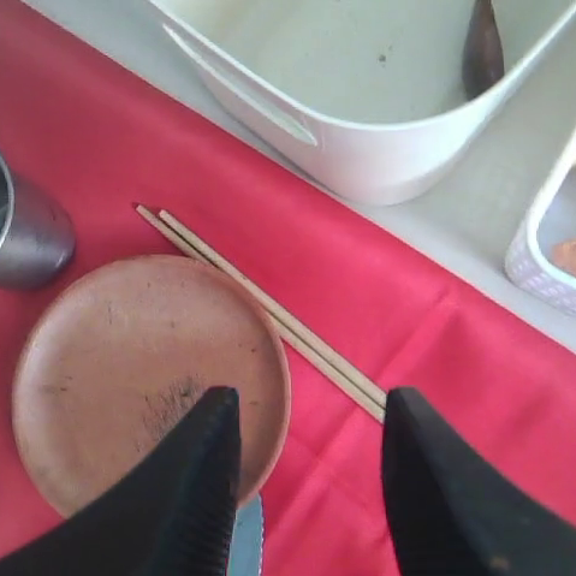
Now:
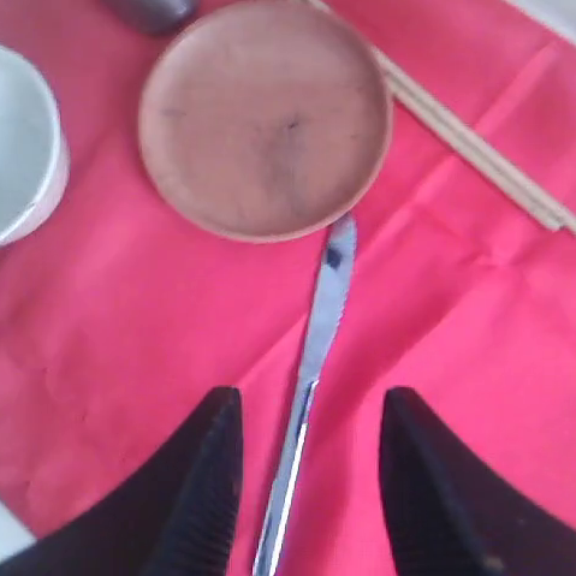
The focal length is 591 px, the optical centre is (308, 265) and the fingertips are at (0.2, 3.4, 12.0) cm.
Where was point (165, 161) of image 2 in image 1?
[46, 450]
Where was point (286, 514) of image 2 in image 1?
out of view
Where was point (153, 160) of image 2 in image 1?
[32, 451]
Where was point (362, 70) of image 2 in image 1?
[255, 329]
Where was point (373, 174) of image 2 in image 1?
[277, 450]
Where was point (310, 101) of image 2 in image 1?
[203, 364]
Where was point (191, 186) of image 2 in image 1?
[78, 479]
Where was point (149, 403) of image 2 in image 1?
out of view
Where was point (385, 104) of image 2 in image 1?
[282, 367]
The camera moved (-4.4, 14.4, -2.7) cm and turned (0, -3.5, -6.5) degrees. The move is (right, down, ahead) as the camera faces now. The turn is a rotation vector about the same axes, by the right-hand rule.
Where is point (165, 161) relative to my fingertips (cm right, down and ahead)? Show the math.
Same point in image 1: (46, 450)
Lens distortion: small
With the camera's turn undone = (46, 450) rotated by (0, 3.5, 6.5) degrees = (69, 417)
Shift in y = 417 − 161 = 256 px
Pixels from centre = 417 − 265 = 152 px
Depth = (focal length × move down − pixels from centre × move ahead) ÷ shift = (591 × 14.4 − 152 × (-2.7)) ÷ 256 = (8510.4 − (-410.4)) ÷ 256 = 8920.8 ÷ 256 = 34.8 cm
Right of the camera = (x − centre x) × depth ÷ focal length = (165 − 308) × 34.8 ÷ 591 = -8.4 cm
Down from the camera = (y − centre y) × depth ÷ focal length = (161 − 265) × 34.8 ÷ 591 = -6.1 cm
Offset = (right, down, depth) − fingertips = (-8.4, -6.1, 34.8) − (0.2, 3.4, 12.0) = (-8.6, -9.5, 22.8) cm
Is that point where the fingertips would close? no
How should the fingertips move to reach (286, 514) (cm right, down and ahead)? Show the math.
Same point in image 1: out of view, so can't triangulate
Depth by eye ≈ 30.9 cm
Right of the camera = (x − centre x) × depth ÷ focal length = (286 − 308) × 30.9 ÷ 591 = -1.2 cm
Down from the camera = (y − centre y) × depth ÷ focal length = (514 − 265) × 30.9 ÷ 591 = 13.0 cm
Offset = (right, down, depth) − fingertips = (-1.2, 13.0, 30.9) − (0.2, 3.4, 12.0) = (-1.4, 9.6, 18.9) cm
Is that point where the fingertips would close? no
